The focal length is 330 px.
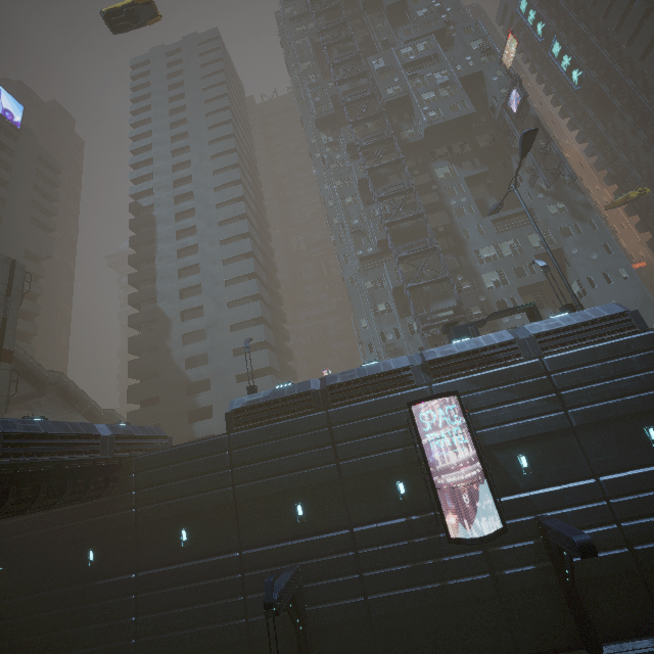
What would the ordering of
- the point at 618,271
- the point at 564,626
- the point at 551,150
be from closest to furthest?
the point at 564,626
the point at 618,271
the point at 551,150

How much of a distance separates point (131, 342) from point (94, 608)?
2783 cm

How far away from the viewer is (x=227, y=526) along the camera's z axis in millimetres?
17750

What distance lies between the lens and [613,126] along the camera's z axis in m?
46.6

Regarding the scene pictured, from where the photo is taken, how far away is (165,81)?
55.0 meters

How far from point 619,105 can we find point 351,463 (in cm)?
5738

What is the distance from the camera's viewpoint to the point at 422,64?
4172cm

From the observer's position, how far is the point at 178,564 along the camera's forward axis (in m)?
17.6

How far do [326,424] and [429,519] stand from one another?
6.84 metres

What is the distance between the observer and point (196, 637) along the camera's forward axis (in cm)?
1617

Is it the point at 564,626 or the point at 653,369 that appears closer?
the point at 564,626

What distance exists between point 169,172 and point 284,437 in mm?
45854

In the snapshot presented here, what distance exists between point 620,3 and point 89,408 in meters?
78.8

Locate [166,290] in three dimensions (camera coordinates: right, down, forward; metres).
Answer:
(-20.13, -4.54, 40.91)

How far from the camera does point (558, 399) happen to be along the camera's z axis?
1675 centimetres

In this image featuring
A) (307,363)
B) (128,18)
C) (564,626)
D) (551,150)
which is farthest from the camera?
(307,363)

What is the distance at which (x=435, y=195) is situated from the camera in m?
38.7

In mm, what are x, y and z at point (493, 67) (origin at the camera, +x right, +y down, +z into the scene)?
(19995, -31192, 39375)

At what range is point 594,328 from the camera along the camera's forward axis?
18.0 meters

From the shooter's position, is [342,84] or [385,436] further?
[342,84]

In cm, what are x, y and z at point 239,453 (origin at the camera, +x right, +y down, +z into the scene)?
(-500, 722, 1870)

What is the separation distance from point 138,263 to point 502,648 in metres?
49.4
